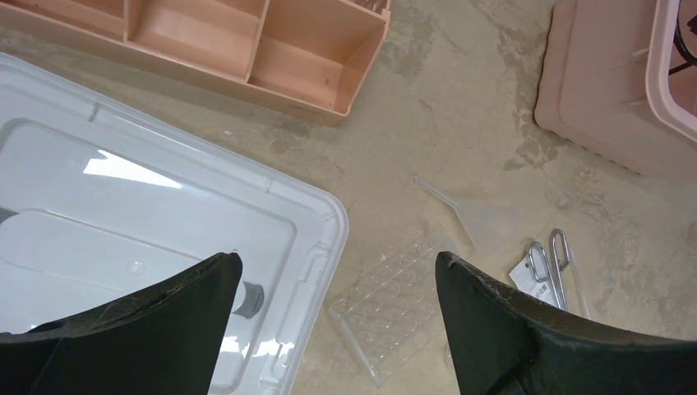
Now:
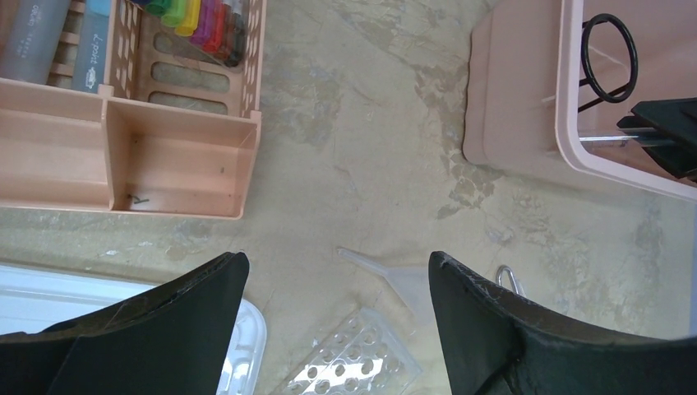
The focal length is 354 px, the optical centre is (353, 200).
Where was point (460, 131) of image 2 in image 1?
[533, 94]
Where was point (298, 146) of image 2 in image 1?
[392, 75]
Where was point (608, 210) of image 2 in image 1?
[662, 201]
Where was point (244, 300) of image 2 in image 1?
[332, 199]
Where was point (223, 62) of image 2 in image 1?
out of view
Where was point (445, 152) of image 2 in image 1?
[517, 110]
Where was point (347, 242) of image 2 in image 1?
[422, 171]
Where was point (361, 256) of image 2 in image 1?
[433, 187]
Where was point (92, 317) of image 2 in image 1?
on the gripper
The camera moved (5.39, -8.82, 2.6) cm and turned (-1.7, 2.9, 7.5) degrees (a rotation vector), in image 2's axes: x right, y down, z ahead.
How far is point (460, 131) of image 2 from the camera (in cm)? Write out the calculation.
Same point in image 1: (533, 94)
Lens distortion: small
Without the rotation = (533, 94) rotated by (1.7, -2.9, -7.5) degrees = (497, 64)
Shift in y = 64 - 131 = -67 px
Pixels from centre = 64 - 200 = -136 px
Depth = (focal length * move down - pixels from centre * move ahead) / shift = (354 * (-8.82) - (-136) * 2.6) / (-67) = (-3122.28 - (-353.6)) / (-67) = -2768.68 / (-67) = 41.3 cm
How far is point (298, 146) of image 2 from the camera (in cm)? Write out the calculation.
Same point in image 1: (392, 75)
Lens distortion: small
Without the rotation = (392, 75) rotated by (1.7, -2.9, -7.5) degrees = (357, 61)
Shift in y = 61 - 146 = -85 px
Pixels from centre = 61 - 200 = -139 px
Depth = (focal length * move down - pixels from centre * move ahead) / shift = (354 * (-8.82) - (-139) * 2.6) / (-85) = (-3122.28 - (-361.4)) / (-85) = -2760.88 / (-85) = 32.5 cm
